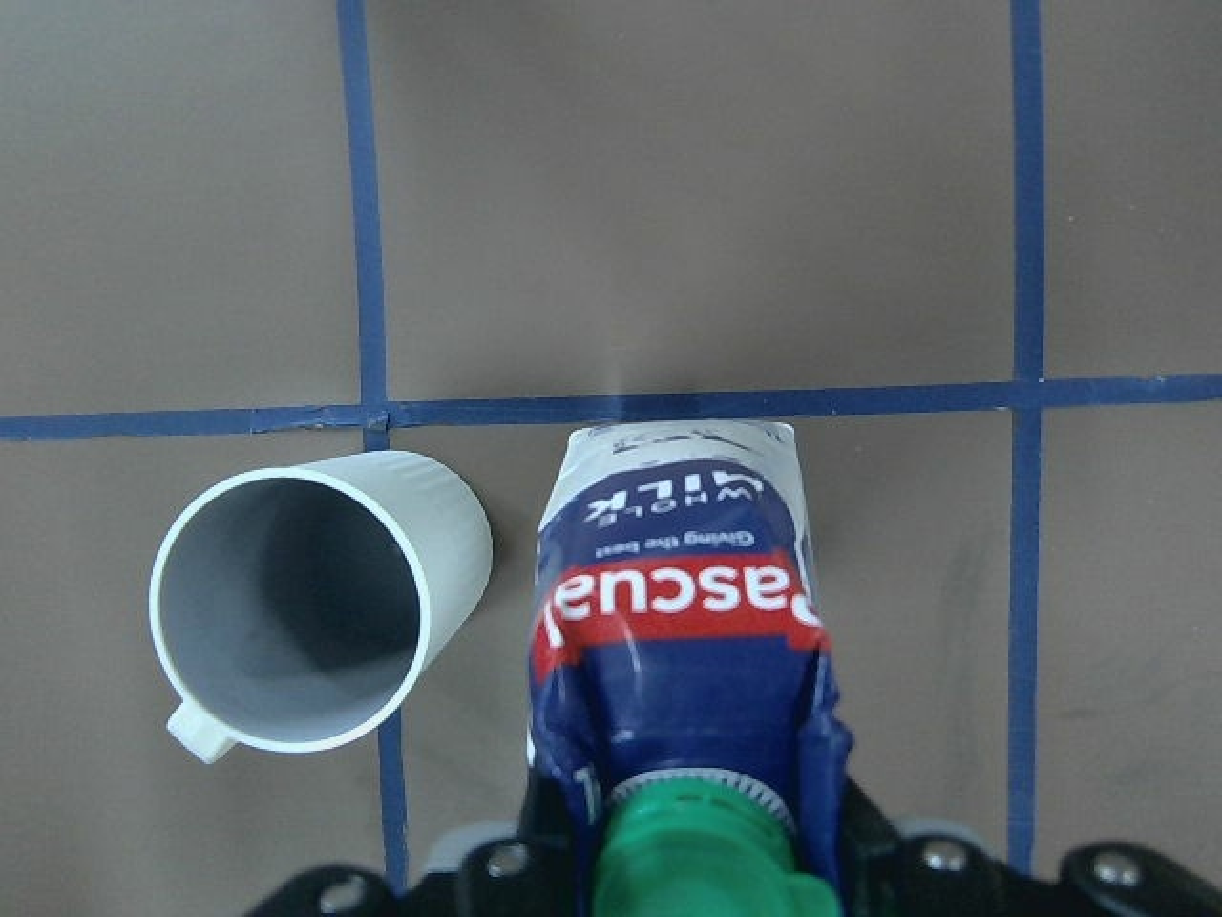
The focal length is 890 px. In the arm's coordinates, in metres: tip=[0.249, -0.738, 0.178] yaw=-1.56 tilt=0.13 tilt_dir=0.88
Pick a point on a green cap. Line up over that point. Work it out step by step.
Green cap: pixel (697, 851)
Going straight down, the gripper lands at: (680, 778)
Error right in the picture ≈ 0.004 m
Error up in the picture ≈ 0.006 m, ignoring height (the point only appears below the landing spot because of the viewpoint)
Picture right, in the arm's axes = (cos(yaw), sin(yaw)) = (cos(-1.56), sin(-1.56)) = (0.011, -1.000)
Picture up, in the arm's axes = (-sin(yaw), cos(yaw)) = (1.000, 0.011)
Move = error right * picture right + error up * picture up = 0.004 * (0.011, -1.000) + 0.006 * (1.000, 0.011) = (0.006, -0.004) m
Goal = tip + move = (0.249, -0.738) + (0.006, -0.004) = (0.255, -0.742) m
Length of the move = sqrt(0.006^2 + (-0.004)^2) = 0.007 m
Lined up before moving (within 0.02 m)? 0.007 < 0.02, so yes
